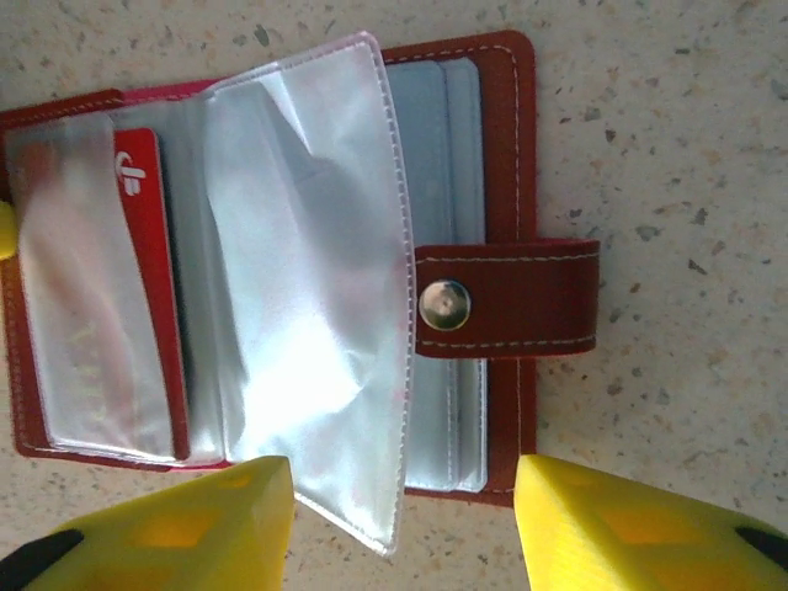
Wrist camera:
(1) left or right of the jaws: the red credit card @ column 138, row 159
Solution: left
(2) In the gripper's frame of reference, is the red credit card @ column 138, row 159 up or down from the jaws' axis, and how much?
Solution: up by 5.1 centimetres
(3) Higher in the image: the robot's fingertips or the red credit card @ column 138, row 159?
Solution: the red credit card @ column 138, row 159
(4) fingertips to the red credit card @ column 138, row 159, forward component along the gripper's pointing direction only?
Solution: 5.3 centimetres
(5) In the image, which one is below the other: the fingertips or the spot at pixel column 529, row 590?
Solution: the spot at pixel column 529, row 590
